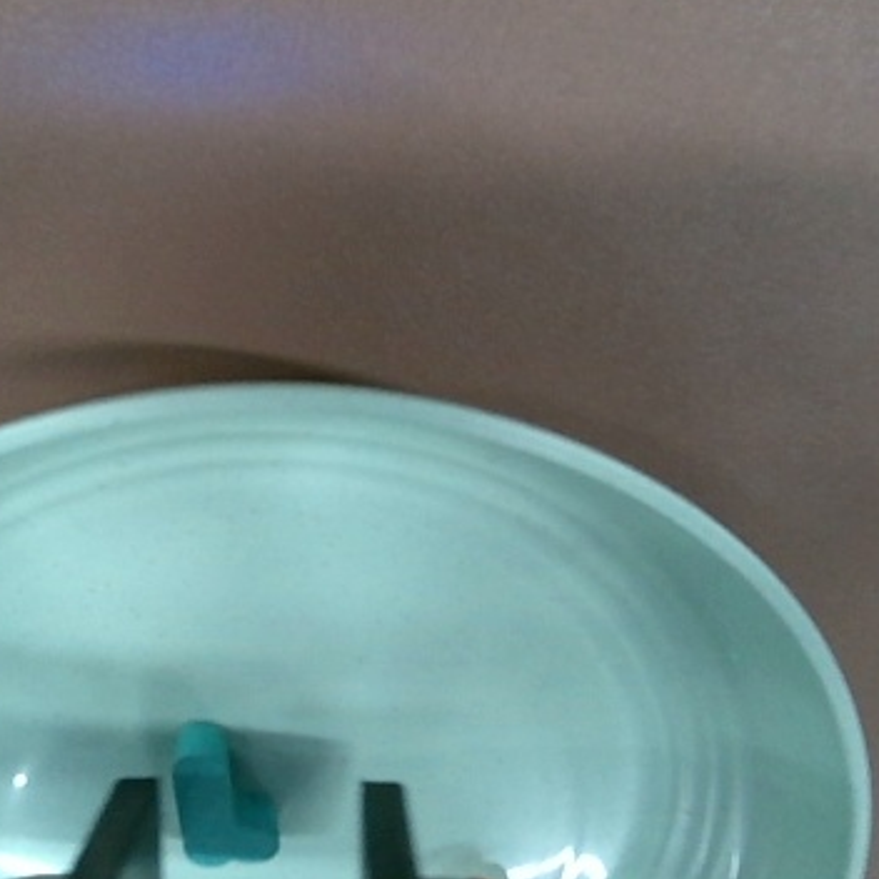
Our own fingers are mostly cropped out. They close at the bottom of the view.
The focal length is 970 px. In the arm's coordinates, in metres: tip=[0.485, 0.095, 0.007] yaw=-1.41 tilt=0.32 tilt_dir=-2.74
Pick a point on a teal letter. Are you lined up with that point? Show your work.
Teal letter: pixel (218, 797)
Going straight down, the gripper lands at: (264, 840)
Offset right in the picture ≈ -0.007 m
Offset up in the picture ≈ 0.010 m
Picture right, in the arm's axes = (cos(yaw), sin(yaw)) = (cos(-1.41), sin(-1.41)) = (0.160, -0.987)
Picture up, in the arm's axes = (-sin(yaw), cos(yaw)) = (0.987, 0.160)
Move = offset right × picture right + offset up × picture up = -0.007 × (0.160, -0.987) + 0.010 × (0.987, 0.160) = (0.009, 0.009) m
Target = tip + move = (0.485, 0.095) + (0.009, 0.009) = (0.494, 0.104) m
Distance to move = √(0.009² + 0.009²) = 0.013 m
Lined up (within 0.02 m)? 0.013 < 0.02, so yes
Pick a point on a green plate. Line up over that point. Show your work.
Green plate: pixel (697, 633)
Going straight down, the gripper lands at: (264, 840)
Offset right in the picture ≈ 0.069 m
Offset up in the picture ≈ 0.037 m
Picture right, in the arm's axes = (cos(yaw), sin(yaw)) = (cos(-1.41), sin(-1.41)) = (0.160, -0.987)
Picture up, in the arm's axes = (-sin(yaw), cos(yaw)) = (0.987, 0.160)
Move = offset right × picture right + offset up × picture up = 0.069 × (0.160, -0.987) + 0.037 × (0.987, 0.160) = (0.048, -0.062) m
Target = tip + move = (0.485, 0.095) + (0.048, -0.062) = (0.533, 0.033) m
Distance to move = √(0.048² + (-0.062)²) = 0.078 m
Lined up before moving (within 0.02 m)? 0.078 ≥ 0.02, so no
